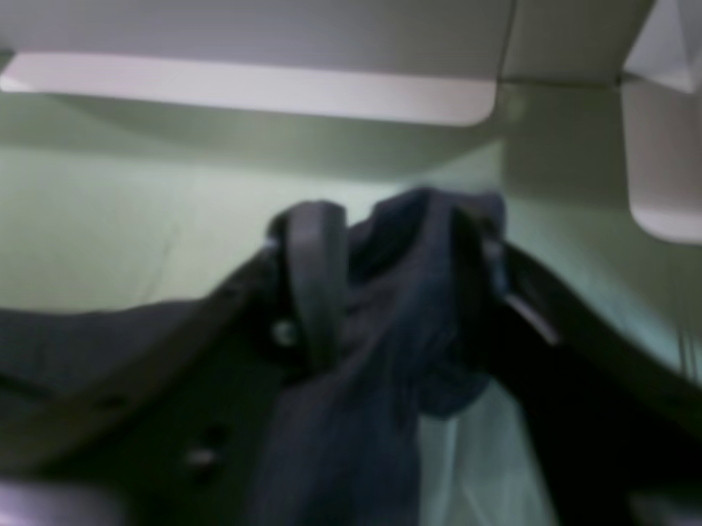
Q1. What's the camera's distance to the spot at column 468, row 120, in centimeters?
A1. Approx. 31.7 centimeters.

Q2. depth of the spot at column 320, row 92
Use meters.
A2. Approx. 0.346 meters.

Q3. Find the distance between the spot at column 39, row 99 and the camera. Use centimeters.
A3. Approx. 38.5 centimeters.

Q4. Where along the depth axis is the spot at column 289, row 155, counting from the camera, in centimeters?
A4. Approx. 32.5 centimeters.

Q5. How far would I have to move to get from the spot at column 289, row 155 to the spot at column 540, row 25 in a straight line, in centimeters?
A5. Approx. 21.3 centimeters.

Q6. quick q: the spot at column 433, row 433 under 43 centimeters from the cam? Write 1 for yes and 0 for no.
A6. 1

